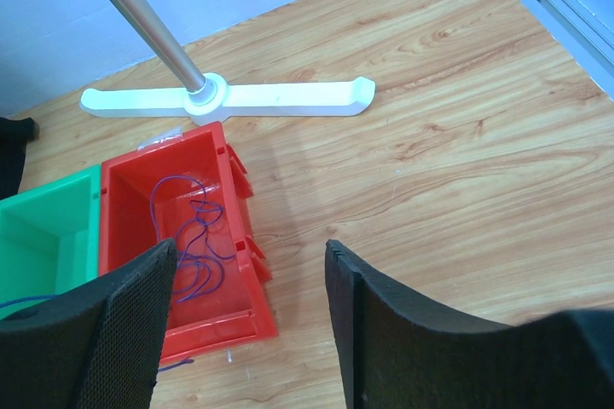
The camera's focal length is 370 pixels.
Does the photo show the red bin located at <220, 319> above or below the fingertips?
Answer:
below
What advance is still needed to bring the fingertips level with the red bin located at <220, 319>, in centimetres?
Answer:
about 2.9 cm
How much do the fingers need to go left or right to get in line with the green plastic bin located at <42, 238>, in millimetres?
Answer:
left 233 mm
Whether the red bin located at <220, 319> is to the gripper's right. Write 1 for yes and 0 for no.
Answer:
0
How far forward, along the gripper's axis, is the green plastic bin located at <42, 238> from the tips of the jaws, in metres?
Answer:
about 0.139 m
